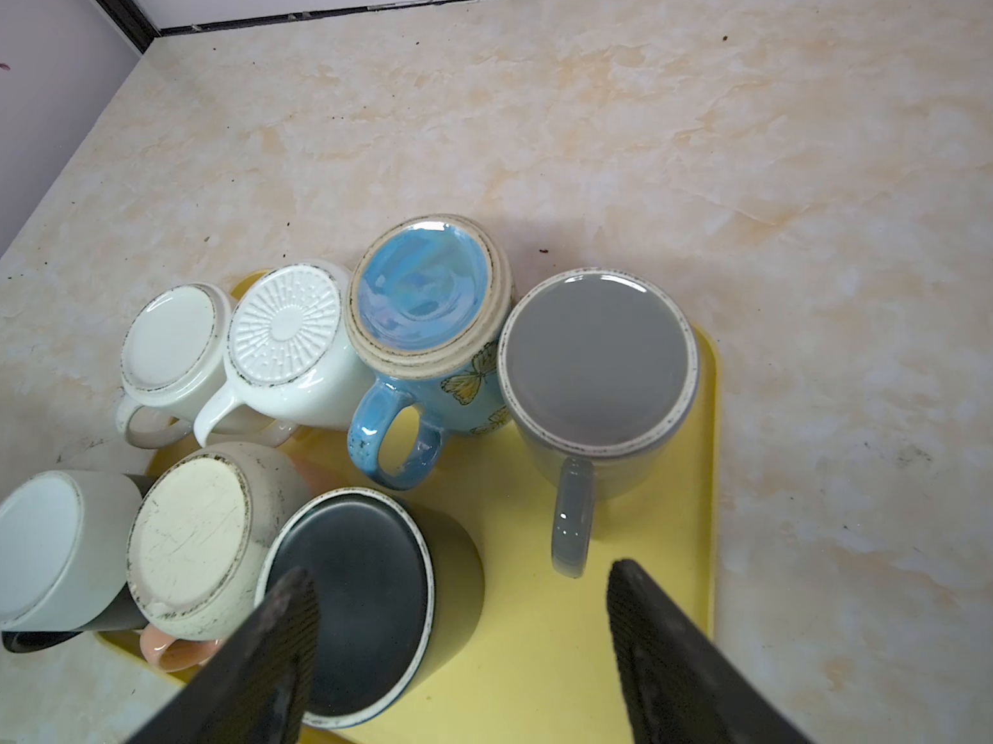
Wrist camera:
Which direction, left or right, would the pink handle at (174,651) need to go to end up on the other side of the black mug at (355,594) as seen by the camera? right
To find the pink handle at (174,651) in a copy of this photo rotated 180 degrees, should you look on the left or right? right
If a banner gradually covered the image from the bottom up, which of the grey mug at (595,356) or the pink handle at (174,651) would be hidden first? the pink handle
